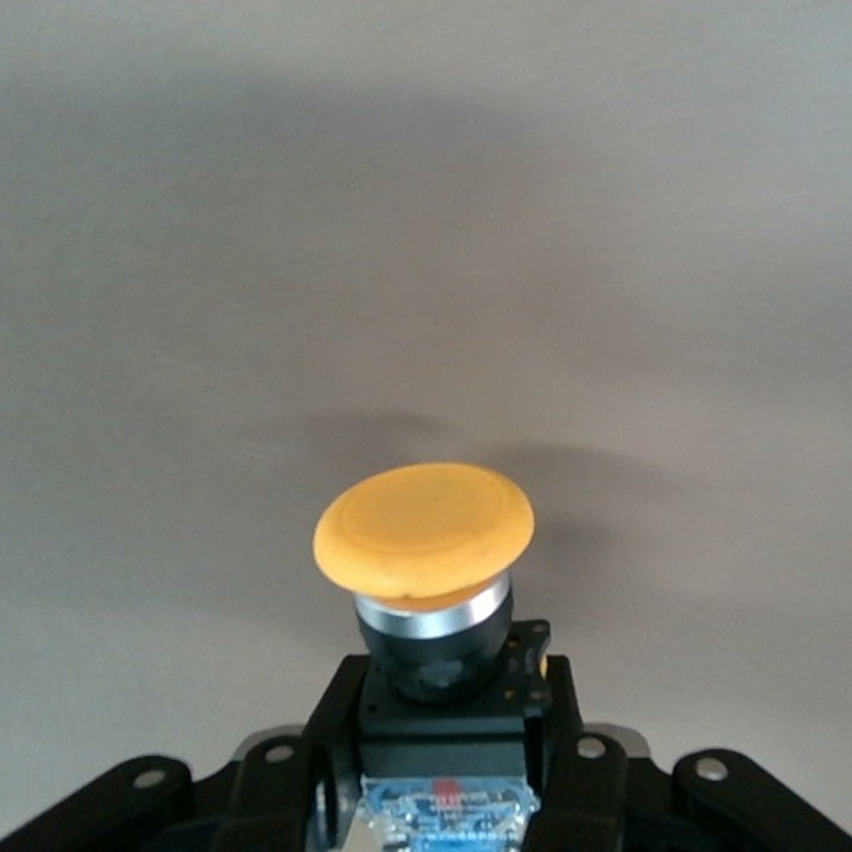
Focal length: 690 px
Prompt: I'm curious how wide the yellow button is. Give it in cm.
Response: 3.7 cm

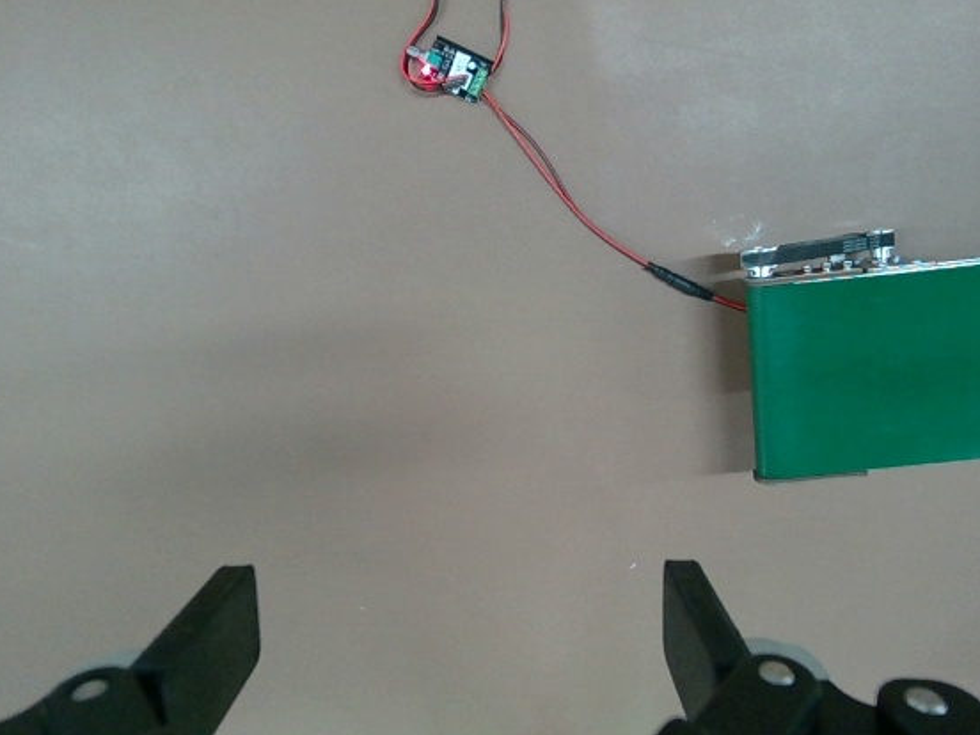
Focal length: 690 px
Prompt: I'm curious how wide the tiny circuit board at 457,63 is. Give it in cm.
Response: 3.5 cm

